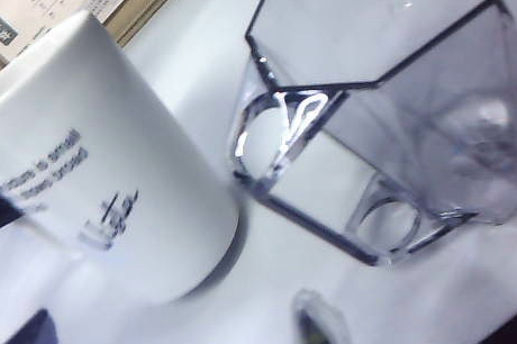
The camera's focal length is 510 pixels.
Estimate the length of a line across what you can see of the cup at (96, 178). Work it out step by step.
Physical span ≈ 7.0 cm
Edges: (46, 229), (166, 109)
Span in pixels = √((166 - 46)² + (229 - 109)²) = 170 px
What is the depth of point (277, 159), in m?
0.139
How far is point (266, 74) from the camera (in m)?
0.152
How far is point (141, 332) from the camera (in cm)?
27.0
